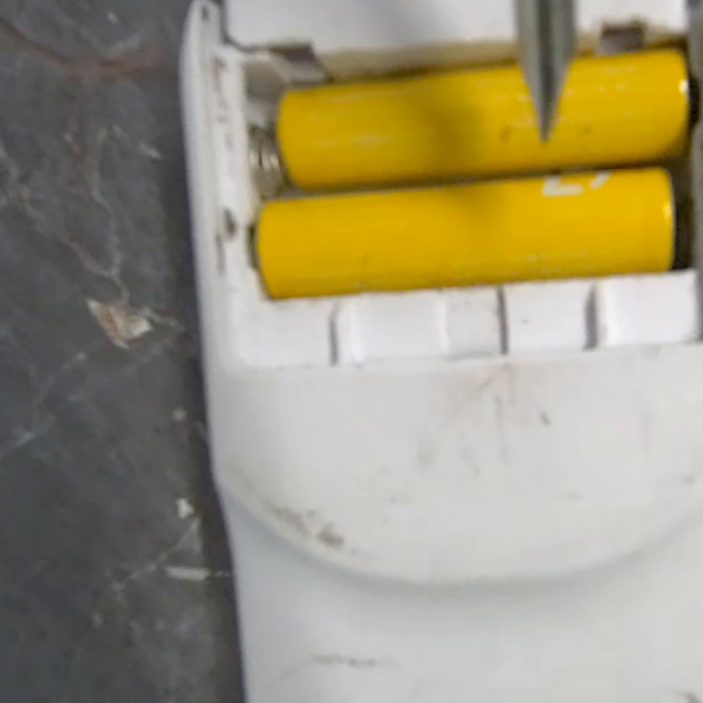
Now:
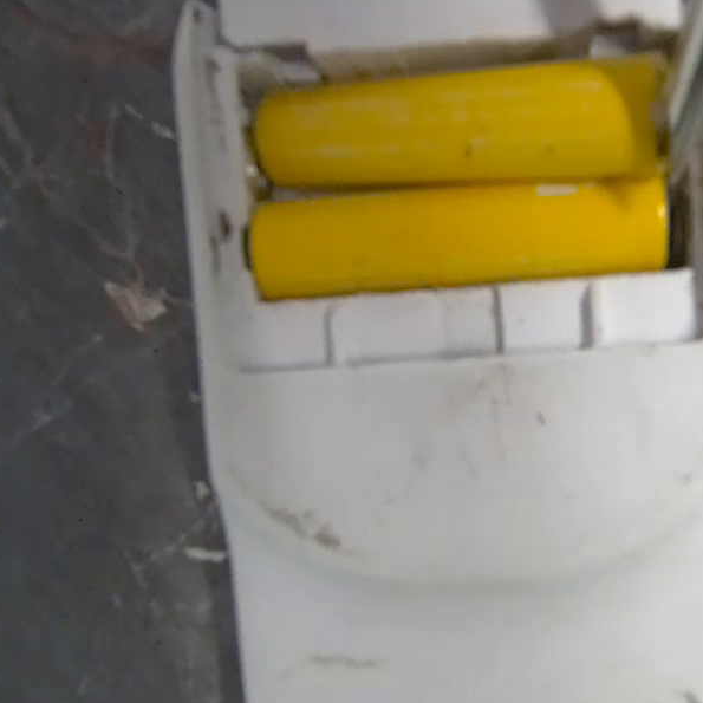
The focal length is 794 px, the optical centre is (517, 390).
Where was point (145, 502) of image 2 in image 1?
[127, 520]
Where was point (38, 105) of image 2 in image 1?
[25, 125]
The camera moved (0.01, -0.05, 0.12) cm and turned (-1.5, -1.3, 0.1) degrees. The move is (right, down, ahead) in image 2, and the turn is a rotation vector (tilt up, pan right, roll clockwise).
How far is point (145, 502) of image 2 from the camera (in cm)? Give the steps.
In image 1: (127, 520)
Lens distortion: small, but non-square pixels can throw off triangulation
Estimated depth ≈ 10.2 cm
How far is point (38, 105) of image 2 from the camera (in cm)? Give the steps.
In image 1: (25, 125)
Lens distortion: small, but non-square pixels can throw off triangulation
Estimated depth ≈ 9.9 cm
